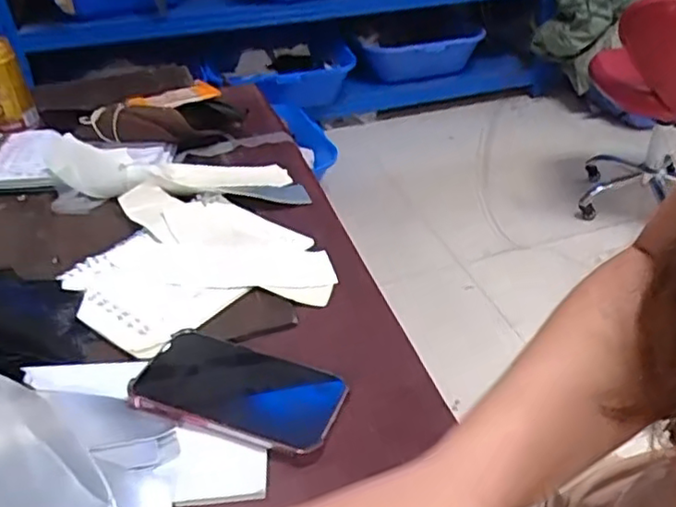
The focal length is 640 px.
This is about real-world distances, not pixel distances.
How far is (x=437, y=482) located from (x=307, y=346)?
30.7cm

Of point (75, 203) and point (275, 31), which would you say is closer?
point (75, 203)

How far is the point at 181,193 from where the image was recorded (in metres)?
0.681

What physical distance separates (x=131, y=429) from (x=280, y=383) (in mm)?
105

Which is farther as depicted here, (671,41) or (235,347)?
(671,41)

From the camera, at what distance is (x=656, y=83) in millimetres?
1446

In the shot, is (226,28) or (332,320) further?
(226,28)

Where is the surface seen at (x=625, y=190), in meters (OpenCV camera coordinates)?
(0.842, -0.184, 1.814)

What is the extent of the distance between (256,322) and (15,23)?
1769 millimetres

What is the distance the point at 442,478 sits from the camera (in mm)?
225

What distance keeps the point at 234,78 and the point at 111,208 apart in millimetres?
1819

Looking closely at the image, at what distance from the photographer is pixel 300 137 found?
2149 mm

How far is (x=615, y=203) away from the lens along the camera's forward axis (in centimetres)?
181.4

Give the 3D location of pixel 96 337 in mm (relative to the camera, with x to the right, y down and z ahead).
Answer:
(-194, 68, 535)

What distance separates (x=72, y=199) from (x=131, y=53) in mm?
1663

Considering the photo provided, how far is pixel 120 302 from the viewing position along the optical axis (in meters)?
0.565

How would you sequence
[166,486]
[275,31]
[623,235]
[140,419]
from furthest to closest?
[275,31] > [623,235] > [140,419] > [166,486]

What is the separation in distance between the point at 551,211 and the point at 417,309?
0.625 meters

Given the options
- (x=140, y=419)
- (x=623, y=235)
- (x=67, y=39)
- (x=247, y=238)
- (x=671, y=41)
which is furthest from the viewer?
(x=67, y=39)

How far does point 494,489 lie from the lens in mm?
224

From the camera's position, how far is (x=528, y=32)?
99.86 inches

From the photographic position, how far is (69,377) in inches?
19.34

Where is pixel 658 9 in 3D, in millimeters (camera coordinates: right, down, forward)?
(720, -548, 1381)
